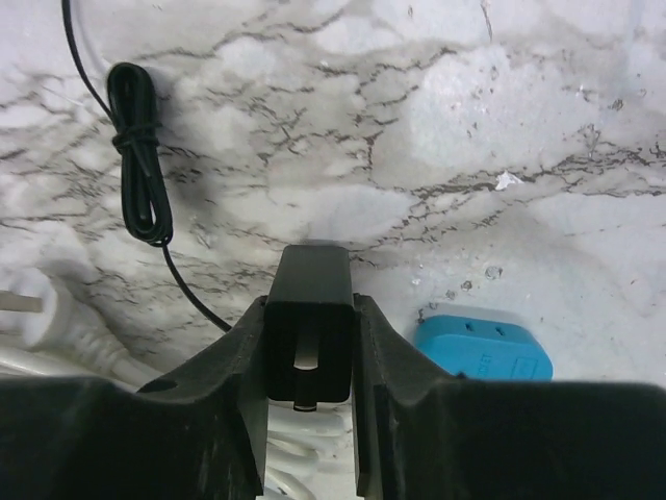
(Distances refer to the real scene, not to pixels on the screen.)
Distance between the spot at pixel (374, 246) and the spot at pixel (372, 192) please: Roughly 22mm in a straight line.
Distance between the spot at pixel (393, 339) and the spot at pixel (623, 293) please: Roughly 124mm in a straight line.
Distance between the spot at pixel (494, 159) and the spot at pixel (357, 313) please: Roughly 82mm in a straight line.
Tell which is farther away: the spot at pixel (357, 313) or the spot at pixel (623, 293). The spot at pixel (623, 293) is farther.
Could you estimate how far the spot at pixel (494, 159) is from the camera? It's roughly 154mm from the lens.
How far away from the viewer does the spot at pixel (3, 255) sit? Approximately 182mm.
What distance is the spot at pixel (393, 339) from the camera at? Maybe 100mm.
